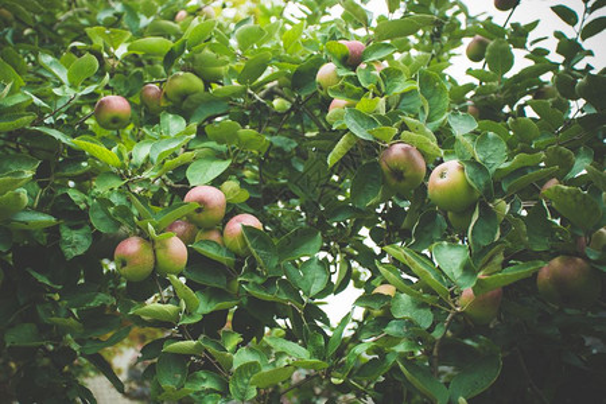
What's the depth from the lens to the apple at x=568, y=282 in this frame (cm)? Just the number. 72.4
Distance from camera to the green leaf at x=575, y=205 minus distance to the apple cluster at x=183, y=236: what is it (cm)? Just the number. -18.8
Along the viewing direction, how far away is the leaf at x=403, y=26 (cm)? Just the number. 92.9
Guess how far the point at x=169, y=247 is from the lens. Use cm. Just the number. 81.5
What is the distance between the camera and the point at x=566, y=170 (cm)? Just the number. 83.0
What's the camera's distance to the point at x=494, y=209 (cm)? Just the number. 73.1
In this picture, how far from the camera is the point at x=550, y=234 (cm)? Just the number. 72.5
